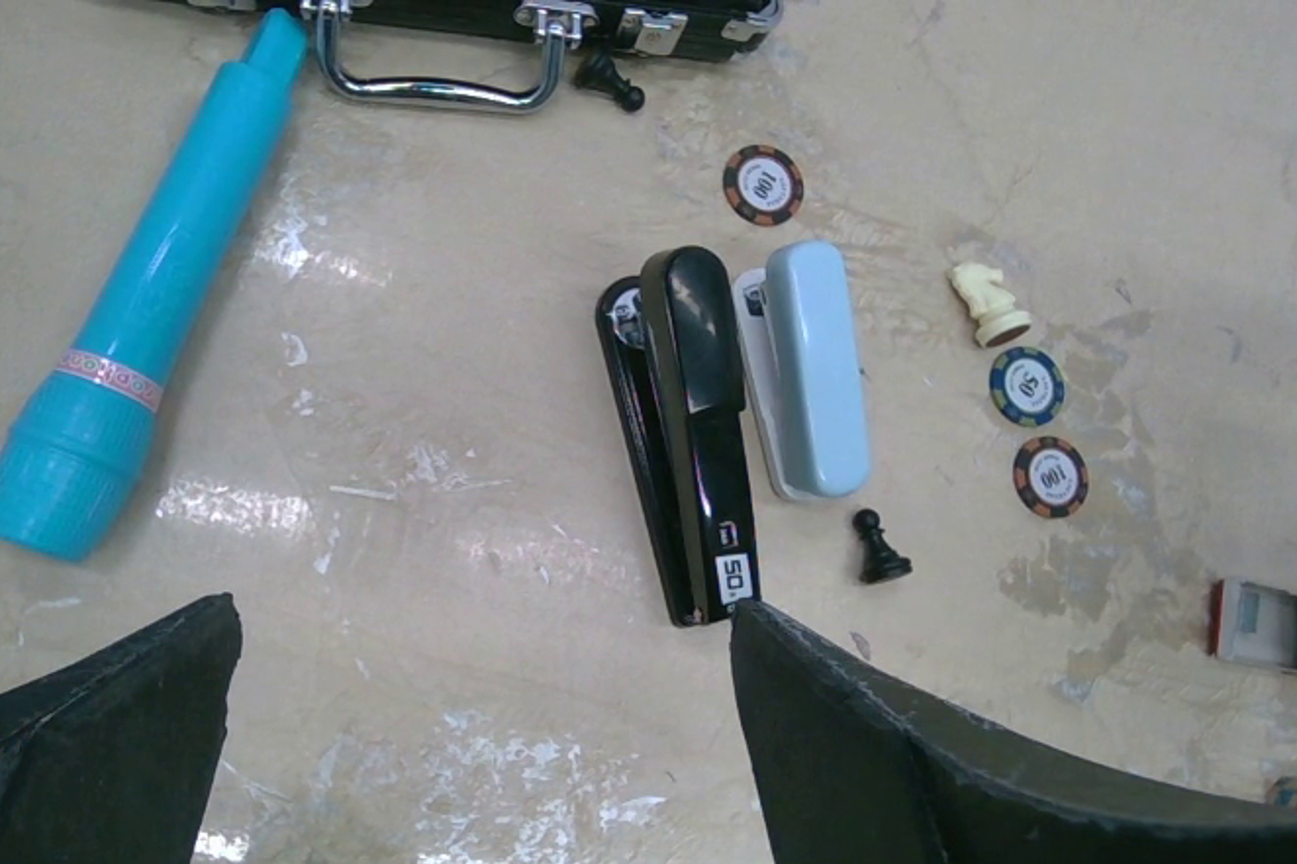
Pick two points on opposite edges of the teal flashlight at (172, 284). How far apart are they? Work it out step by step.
Physical size ≈ 22.0 cm
Endpoints: (22, 545), (303, 60)
Size in pixels = √((303 − 22)² + (545 − 60)²) = 561 px
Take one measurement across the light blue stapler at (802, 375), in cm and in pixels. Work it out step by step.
Physical size ≈ 10.2 cm
Endpoints: (785, 247), (820, 498)
Size in pixels = √((820 − 785)² + (498 − 247)²) = 253 px
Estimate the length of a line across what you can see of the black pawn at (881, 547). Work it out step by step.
Physical size ≈ 3.2 cm
Endpoints: (876, 512), (887, 581)
Size in pixels = √((887 − 876)² + (581 − 512)²) = 70 px
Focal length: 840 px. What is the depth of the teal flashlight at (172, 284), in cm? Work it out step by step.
Depth = focal length × physical size / size in pixels = 840 × 22.0 / 561 = 32.9 cm
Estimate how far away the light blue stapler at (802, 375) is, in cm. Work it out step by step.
Depth = focal length × physical size / size in pixels = 840 × 10.2 / 253 = 33.9 cm
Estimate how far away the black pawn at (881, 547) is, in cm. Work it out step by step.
Depth = focal length × physical size / size in pixels = 840 × 3.2 / 70 = 38.4 cm
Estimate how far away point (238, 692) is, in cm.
32.2
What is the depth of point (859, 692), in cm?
9.8
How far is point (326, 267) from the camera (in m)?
0.35
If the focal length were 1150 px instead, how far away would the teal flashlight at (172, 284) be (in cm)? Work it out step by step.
Depth = focal length × physical size / size in pixels = 1150 × 22.0 / 561 = 45.1 cm
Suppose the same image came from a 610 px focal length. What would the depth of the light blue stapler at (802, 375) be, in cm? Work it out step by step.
Depth = focal length × physical size / size in pixels = 610 × 10.2 / 253 = 24.6 cm
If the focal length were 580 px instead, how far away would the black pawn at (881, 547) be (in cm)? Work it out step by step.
Depth = focal length × physical size / size in pixels = 580 × 3.2 / 70 = 26.5 cm
